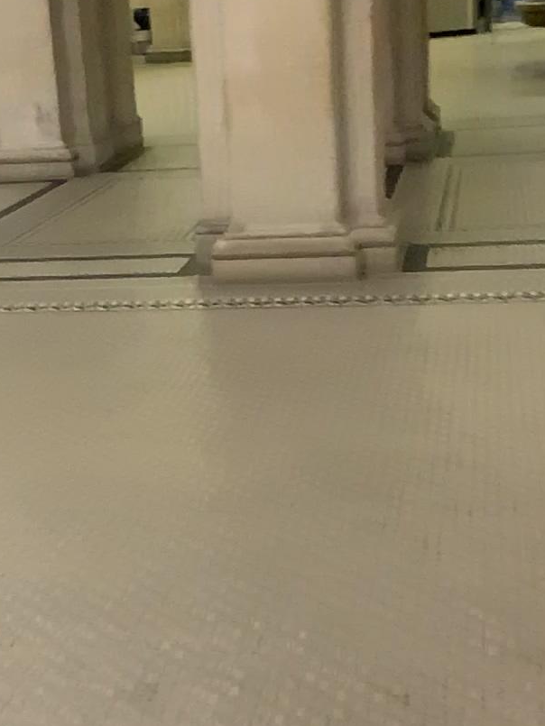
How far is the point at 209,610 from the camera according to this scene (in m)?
3.51

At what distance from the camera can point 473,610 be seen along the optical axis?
3447 mm

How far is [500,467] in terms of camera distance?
172 inches

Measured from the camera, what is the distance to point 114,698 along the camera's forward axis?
308cm

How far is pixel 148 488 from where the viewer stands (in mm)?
4320
